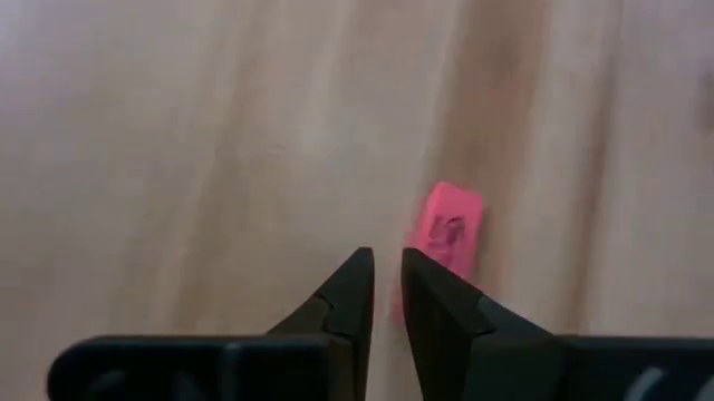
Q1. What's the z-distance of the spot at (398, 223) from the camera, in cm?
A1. 12.4 centimeters

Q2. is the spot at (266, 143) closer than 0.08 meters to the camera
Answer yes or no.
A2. No

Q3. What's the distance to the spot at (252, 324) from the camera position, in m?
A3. 0.109 meters

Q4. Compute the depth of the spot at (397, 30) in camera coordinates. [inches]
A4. 5.2 inches

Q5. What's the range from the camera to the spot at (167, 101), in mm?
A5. 109 millimeters

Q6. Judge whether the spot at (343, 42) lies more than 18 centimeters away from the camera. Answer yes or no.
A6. No

